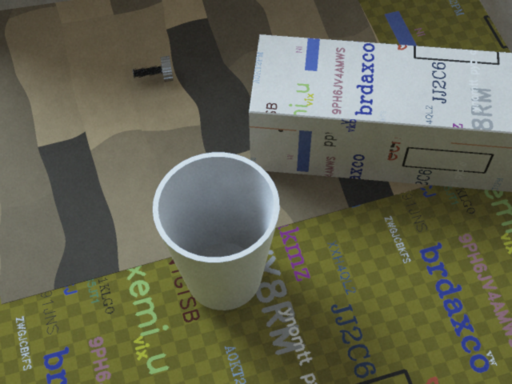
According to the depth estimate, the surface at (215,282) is 46.2 centimeters from the camera.
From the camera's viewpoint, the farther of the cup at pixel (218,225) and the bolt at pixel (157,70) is the bolt.
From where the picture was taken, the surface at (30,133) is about 59.0 centimeters away.
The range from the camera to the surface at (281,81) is 52.3 centimeters.
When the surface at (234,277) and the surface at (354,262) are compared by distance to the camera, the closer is the surface at (234,277).
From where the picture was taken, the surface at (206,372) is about 49.6 centimeters away.
